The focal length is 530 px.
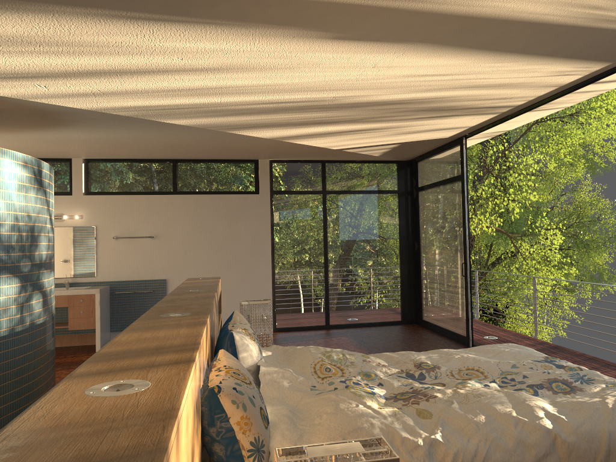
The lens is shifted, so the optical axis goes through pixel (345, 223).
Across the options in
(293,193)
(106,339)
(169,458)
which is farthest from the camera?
(293,193)

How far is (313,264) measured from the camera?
7.77 m

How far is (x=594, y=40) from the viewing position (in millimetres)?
2938

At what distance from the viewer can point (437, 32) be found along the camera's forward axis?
91.8 inches

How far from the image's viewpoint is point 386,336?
708 centimetres

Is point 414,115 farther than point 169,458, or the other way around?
point 414,115

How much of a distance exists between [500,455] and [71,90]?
2.21 m

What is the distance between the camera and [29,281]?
2.45 m

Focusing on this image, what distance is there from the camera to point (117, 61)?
1997mm

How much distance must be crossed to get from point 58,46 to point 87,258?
5.88 meters

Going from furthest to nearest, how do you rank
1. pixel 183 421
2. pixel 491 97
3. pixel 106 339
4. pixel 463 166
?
pixel 106 339 → pixel 463 166 → pixel 491 97 → pixel 183 421

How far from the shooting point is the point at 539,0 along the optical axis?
2155 millimetres

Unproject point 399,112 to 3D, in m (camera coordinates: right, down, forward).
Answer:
(0.41, -0.84, 4.07)

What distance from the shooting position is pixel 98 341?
652 centimetres

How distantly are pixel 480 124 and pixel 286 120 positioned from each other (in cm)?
267

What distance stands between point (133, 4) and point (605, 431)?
217 cm

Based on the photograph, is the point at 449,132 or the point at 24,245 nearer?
the point at 24,245

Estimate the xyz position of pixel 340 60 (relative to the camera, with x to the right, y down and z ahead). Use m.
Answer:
(-0.02, -0.76, 2.48)

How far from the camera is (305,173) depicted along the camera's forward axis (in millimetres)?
7800

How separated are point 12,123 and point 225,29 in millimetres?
1919

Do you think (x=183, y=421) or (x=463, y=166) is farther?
(x=463, y=166)

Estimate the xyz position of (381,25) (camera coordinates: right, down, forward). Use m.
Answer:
(0.15, -0.79, 2.12)

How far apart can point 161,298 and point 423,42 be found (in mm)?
5844
